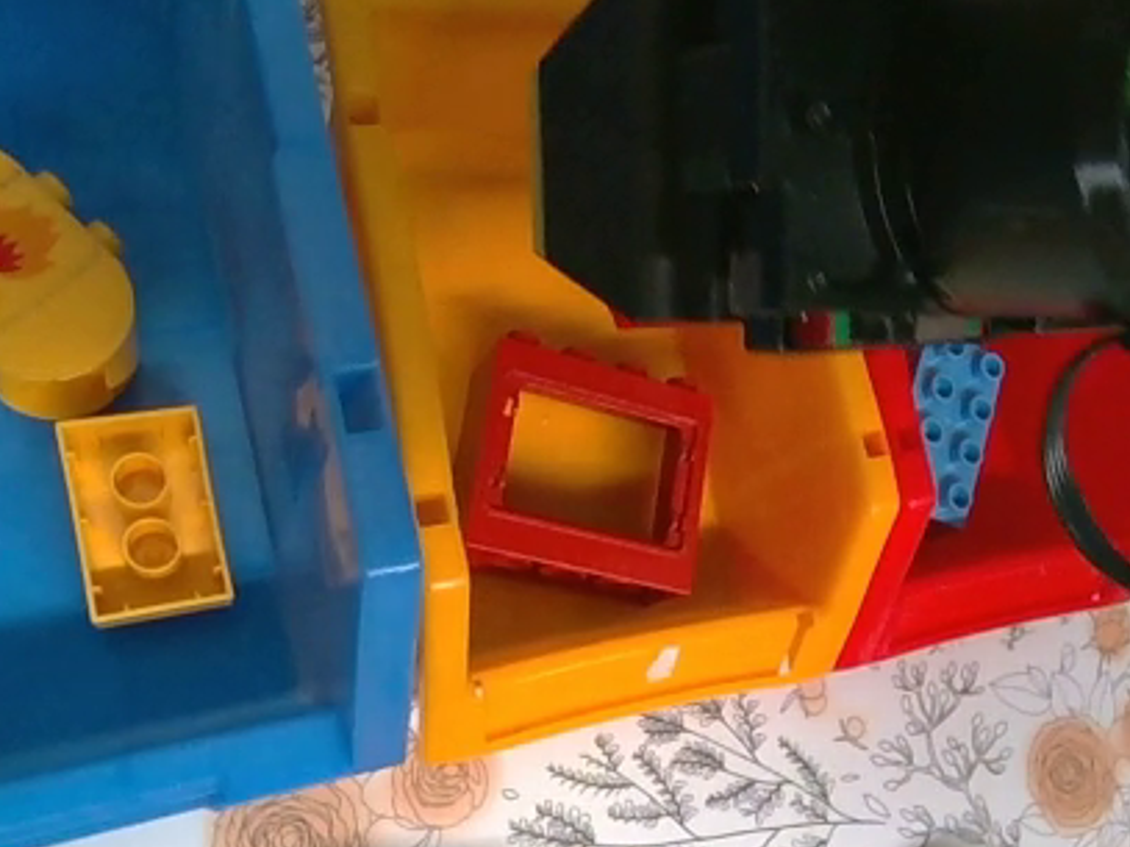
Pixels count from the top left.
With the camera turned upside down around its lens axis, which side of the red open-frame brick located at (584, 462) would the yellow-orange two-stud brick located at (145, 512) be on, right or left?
right

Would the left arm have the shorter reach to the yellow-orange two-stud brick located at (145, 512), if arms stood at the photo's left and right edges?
yes

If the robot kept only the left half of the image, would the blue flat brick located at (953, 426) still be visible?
no

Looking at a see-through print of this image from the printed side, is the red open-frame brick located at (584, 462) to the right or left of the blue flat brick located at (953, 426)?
left

